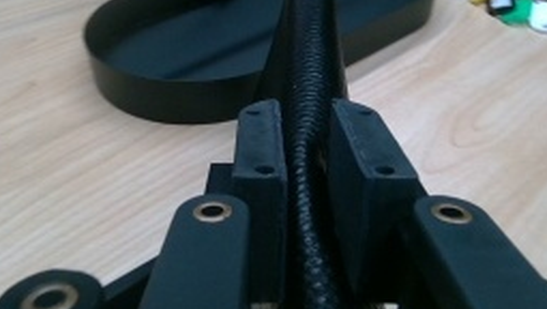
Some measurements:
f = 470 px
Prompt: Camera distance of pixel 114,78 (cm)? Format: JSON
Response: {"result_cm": 26.3}

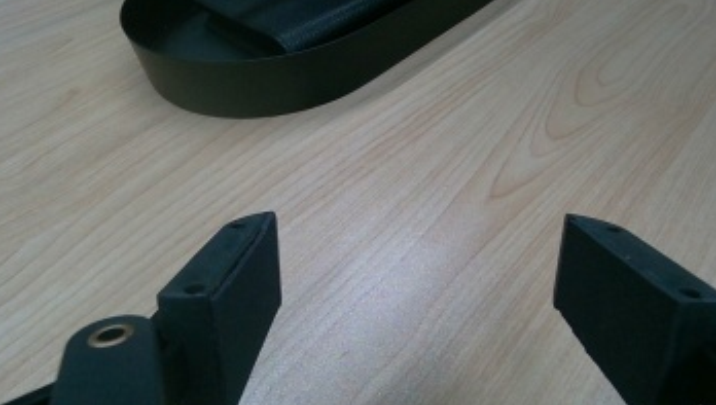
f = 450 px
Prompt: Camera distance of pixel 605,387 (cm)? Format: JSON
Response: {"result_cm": 12.3}

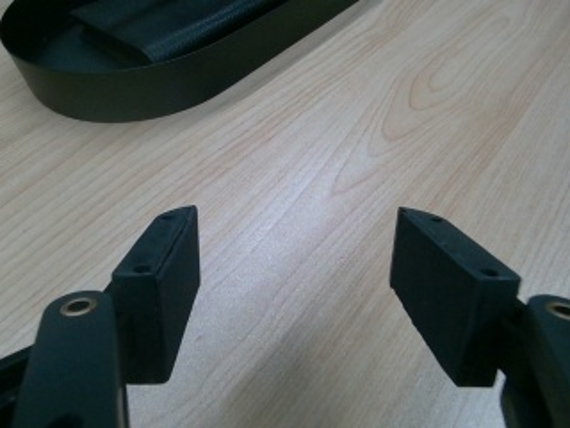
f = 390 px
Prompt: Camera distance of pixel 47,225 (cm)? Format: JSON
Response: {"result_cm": 16.2}

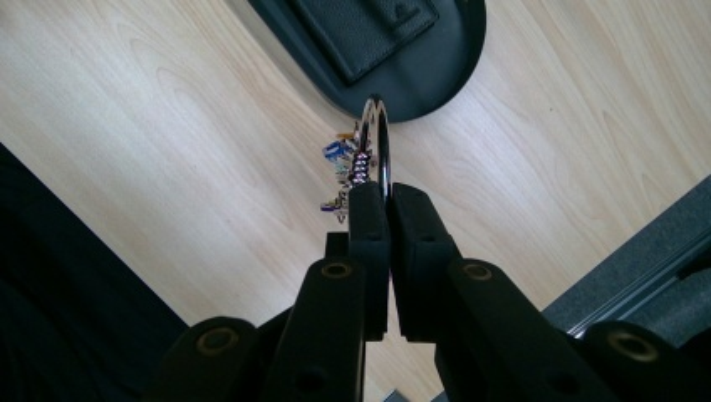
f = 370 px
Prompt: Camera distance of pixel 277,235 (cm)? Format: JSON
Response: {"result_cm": 33.0}

